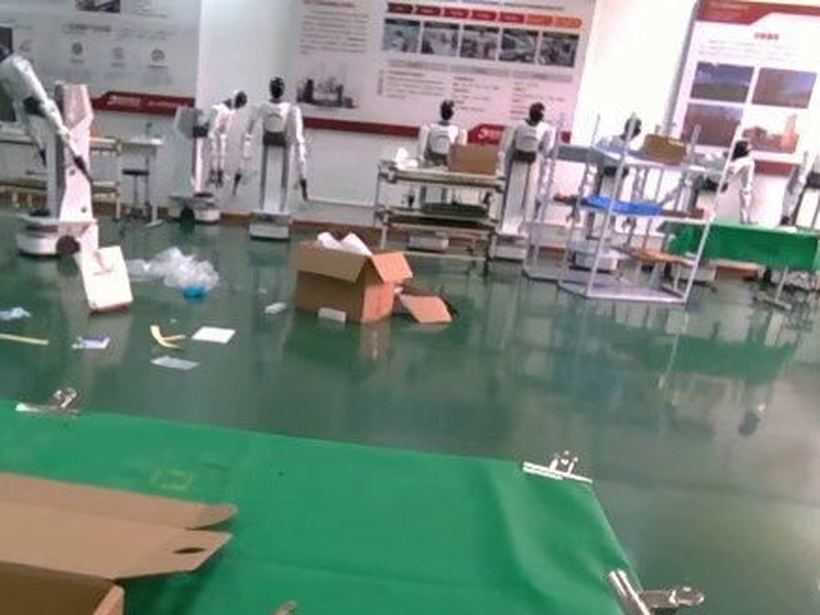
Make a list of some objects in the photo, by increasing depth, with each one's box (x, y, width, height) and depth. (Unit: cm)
metal binder clip: [524, 450, 69, 34], 86.5 cm
open cardboard box: [293, 242, 120, 80], 436.1 cm
clear plastic bag: [128, 248, 92, 44], 509.4 cm
white humanoid robot: [497, 103, 58, 152], 623.5 cm
white humanoid robot: [407, 99, 58, 152], 643.2 cm
white humanoid robot: [233, 77, 75, 163], 674.3 cm
white humanoid robot: [169, 92, 79, 133], 685.8 cm

